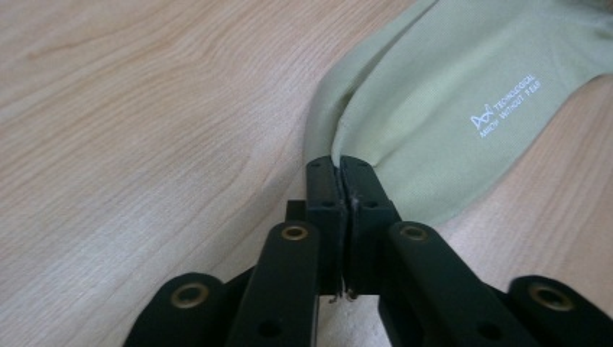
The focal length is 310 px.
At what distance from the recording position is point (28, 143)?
4.67 inches

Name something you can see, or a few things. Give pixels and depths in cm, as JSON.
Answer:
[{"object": "sock", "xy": [448, 101], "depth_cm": 12.5}]

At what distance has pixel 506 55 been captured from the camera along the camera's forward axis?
0.464 ft

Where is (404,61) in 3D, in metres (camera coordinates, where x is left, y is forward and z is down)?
(-0.041, 0.129, -0.046)

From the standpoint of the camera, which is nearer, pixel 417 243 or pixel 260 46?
pixel 417 243

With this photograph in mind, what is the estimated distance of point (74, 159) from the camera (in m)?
0.12

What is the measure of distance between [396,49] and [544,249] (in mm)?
101

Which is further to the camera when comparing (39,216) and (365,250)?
(39,216)

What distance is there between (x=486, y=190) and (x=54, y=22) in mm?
196

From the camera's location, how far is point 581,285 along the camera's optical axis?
0.12 meters

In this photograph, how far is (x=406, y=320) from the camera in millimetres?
64

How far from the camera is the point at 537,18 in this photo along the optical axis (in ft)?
0.50

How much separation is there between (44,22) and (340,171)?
148 mm

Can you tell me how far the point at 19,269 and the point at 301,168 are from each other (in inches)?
4.01

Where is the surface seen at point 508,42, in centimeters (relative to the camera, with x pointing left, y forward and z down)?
(-9.5, 14.4, -6.1)

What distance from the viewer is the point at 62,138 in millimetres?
121

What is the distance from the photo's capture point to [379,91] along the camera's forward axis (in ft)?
0.40
